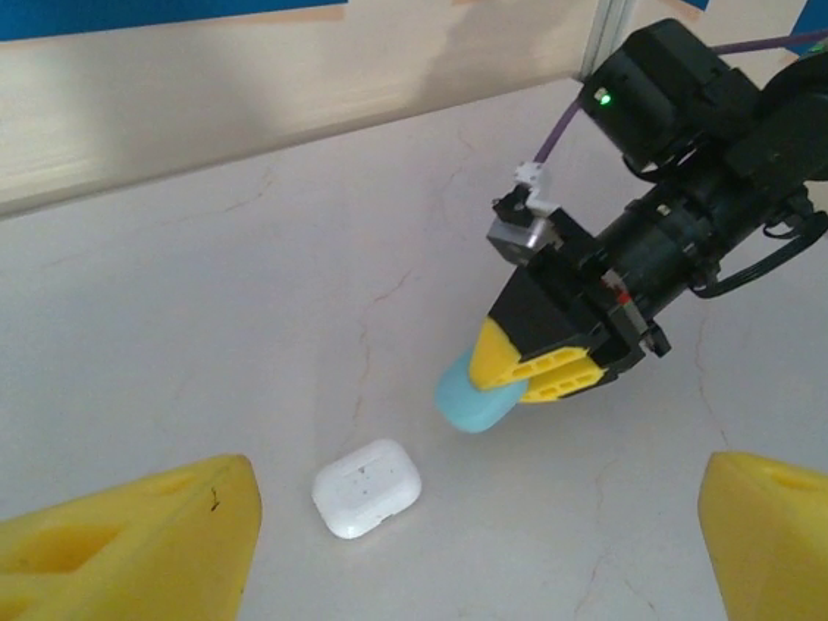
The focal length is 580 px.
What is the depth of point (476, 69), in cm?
73.0
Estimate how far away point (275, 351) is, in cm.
41.1
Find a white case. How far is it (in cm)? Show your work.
Location: (373, 483)
Edges: (320, 515), (410, 461)
Apparent span = √((410 - 320)² + (515 - 461)²) = 105 px
Real span ≈ 5.7 cm
Distance from the camera = focal length × real span / apparent span = 580 × 5.7 / 105 = 31.5 cm
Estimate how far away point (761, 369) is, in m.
0.460
